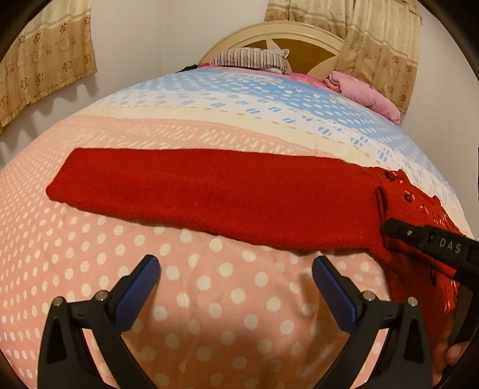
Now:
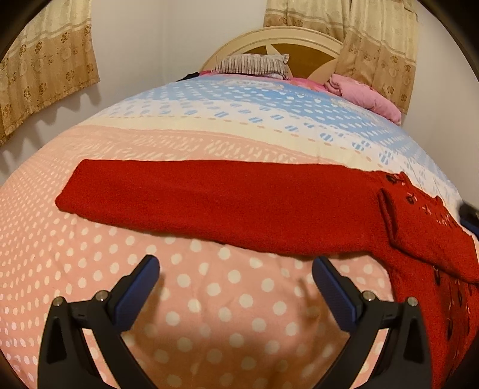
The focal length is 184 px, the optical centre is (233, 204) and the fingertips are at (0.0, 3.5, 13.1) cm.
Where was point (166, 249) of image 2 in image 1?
[154, 239]
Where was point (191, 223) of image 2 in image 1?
[183, 214]
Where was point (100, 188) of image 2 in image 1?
[91, 177]
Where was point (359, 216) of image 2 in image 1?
[357, 212]
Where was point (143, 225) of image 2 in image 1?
[133, 214]
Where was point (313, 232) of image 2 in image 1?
[309, 226]
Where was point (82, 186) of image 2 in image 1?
[73, 175]
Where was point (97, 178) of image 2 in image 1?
[88, 167]
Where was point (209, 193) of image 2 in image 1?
[202, 183]
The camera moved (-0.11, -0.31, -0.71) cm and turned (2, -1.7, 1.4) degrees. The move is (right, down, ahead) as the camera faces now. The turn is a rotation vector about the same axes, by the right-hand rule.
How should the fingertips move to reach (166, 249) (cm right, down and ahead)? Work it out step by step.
In image 1: (154, 239)
Lens distortion: small
Without the rotation = (154, 239) rotated by (-2, 1.7, -1.4) degrees = (161, 247)
Shift in x = 161 - 166 = -5 px, too small to triangulate
Depth by eye ~ 13.7 cm
Right of the camera ~ -5.4 cm
Down from the camera ~ 3.5 cm
Offset = (right, down, depth) - fingertips = (-5.4, 3.5, 13.7) - (0.0, 3.5, 13.1) = (-5.4, 0.0, 0.6) cm
Between the fingers? no
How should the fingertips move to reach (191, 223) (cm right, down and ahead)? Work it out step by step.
In image 1: (183, 214)
Lens distortion: small
Without the rotation = (183, 214) rotated by (-2, 1.7, -1.4) degrees = (189, 222)
Shift in x = 189 - 191 = -2 px, too small to triangulate
Depth by eye ~ 14.8 cm
Right of the camera = (x - centre x) * depth / focal length = (191 - 233) * 14.8 / 184 = -3.4 cm
Down from the camera = (y - centre y) * depth / focal length = (223 - 204) * 14.8 / 184 = 1.5 cm
Offset = (right, down, depth) - fingertips = (-3.4, 1.5, 14.8) - (0.0, 3.5, 13.1) = (-3.4, -2.0, 1.7) cm
Between the fingers? no
